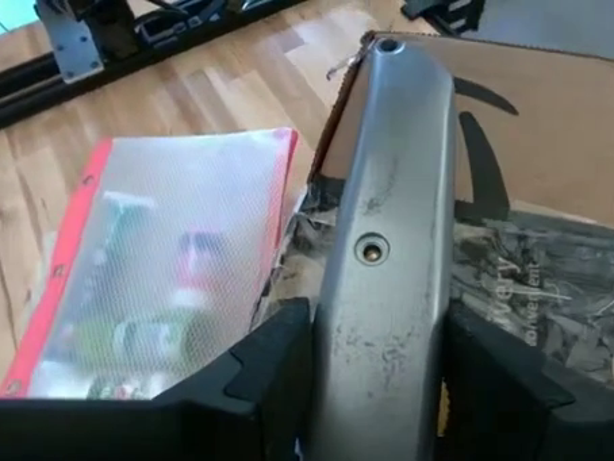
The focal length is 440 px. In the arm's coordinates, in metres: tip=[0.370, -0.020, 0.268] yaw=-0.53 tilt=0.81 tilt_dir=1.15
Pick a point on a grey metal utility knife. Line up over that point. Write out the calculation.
Grey metal utility knife: at (382, 257)
Spot straight below the gripper: (368, 323)
Error right in the image ~ 0.004 m
Error up in the image ~ 0.011 m
Image right, in the arm's axes = (cos(yaw), sin(yaw)) = (cos(-0.53), sin(-0.53)) = (0.863, -0.506)
Image up, in the arm's axes = (-sin(yaw), cos(yaw)) = (0.506, 0.863)
Move = error right * image right + error up * image up = 0.004 * (0.863, -0.506) + 0.011 * (0.506, 0.863) = (0.009, 0.007) m
Goal = tip + move = (0.370, -0.020) + (0.009, 0.007) = (0.379, -0.013) m
Length of the move = sqrt(0.009**2 + 0.007**2) = 0.011 m
Already lined up (within 0.02 m)? 0.011 < 0.02, so yes
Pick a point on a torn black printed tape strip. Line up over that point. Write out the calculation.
Torn black printed tape strip: at (541, 292)
Spot straight below the gripper: (368, 323)
Error right in the image ~ 0.049 m
Error up in the image ~ 0.013 m
Image right, in the arm's axes = (cos(yaw), sin(yaw)) = (cos(-0.53), sin(-0.53)) = (0.863, -0.506)
Image up, in the arm's axes = (-sin(yaw), cos(yaw)) = (0.506, 0.863)
Move = error right * image right + error up * image up = 0.049 * (0.863, -0.506) + 0.013 * (0.506, 0.863) = (0.049, -0.014) m
Goal = tip + move = (0.370, -0.020) + (0.049, -0.014) = (0.419, -0.034) m
Length of the move = sqrt(0.049**2 + (-0.014)**2) = 0.051 m
Already lined up (within 0.02 m)? 0.051 >= 0.02, so no
